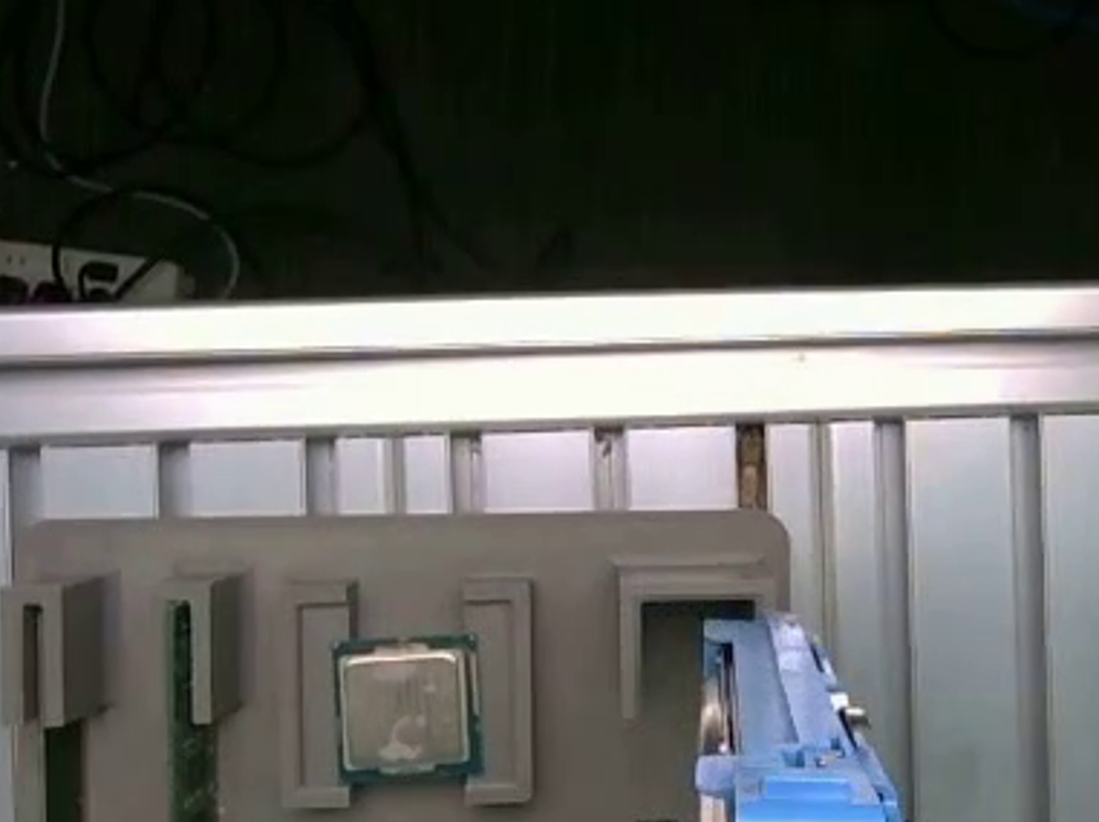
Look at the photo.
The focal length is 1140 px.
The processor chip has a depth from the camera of 29.5 centimeters.
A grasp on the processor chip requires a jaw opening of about 3.5 centimeters.
